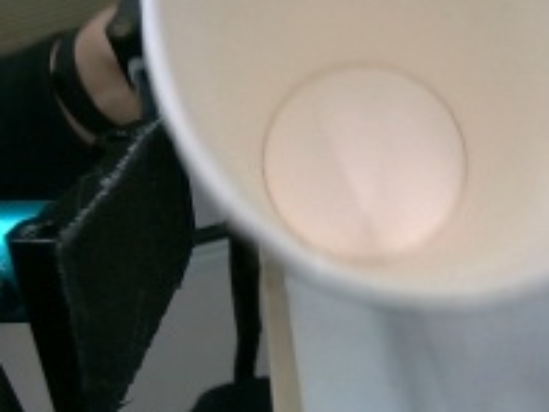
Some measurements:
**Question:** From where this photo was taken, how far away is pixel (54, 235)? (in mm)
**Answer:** 73

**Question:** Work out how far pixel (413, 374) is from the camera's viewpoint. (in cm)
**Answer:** 28.8

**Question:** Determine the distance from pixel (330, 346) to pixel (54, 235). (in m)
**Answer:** 0.263

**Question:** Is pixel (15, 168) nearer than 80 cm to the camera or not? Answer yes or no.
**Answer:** Yes.

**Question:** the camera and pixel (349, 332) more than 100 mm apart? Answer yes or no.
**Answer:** Yes.

